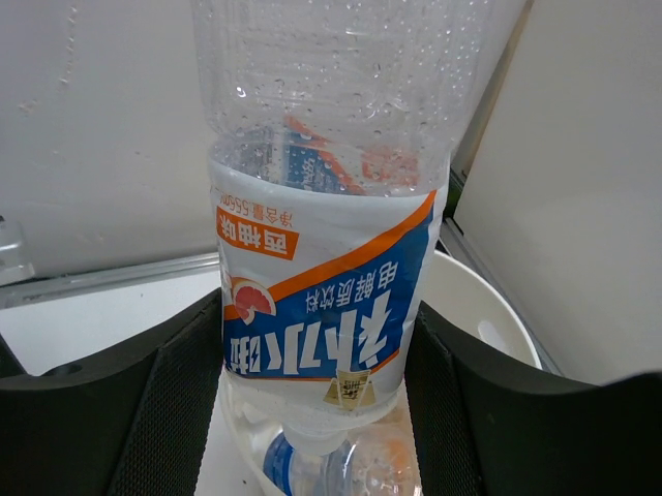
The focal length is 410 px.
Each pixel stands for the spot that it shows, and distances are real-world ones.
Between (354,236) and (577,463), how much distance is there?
0.06 metres

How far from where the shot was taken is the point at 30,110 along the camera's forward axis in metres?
0.42

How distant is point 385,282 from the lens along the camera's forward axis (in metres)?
0.10

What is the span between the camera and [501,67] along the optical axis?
0.53m

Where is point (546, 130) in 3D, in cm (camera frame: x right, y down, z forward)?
(25.4, -14.6, 47.4)

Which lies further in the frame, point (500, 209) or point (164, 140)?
point (500, 209)

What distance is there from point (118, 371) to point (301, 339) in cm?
4.7

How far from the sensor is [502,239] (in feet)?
1.94

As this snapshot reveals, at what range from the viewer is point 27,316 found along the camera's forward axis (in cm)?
50.9

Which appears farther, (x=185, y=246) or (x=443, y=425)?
(x=185, y=246)

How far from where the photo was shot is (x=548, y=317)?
1.729ft

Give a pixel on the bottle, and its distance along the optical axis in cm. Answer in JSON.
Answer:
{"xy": [321, 279], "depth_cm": 10.2}

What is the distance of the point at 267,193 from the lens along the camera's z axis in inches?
3.79

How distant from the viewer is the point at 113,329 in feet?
1.66

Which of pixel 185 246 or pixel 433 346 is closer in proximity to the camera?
pixel 433 346

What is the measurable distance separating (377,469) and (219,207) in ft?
0.68

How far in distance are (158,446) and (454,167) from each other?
2.167 feet

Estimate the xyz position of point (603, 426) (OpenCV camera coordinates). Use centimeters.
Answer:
(2.8, 1.8, 4.1)
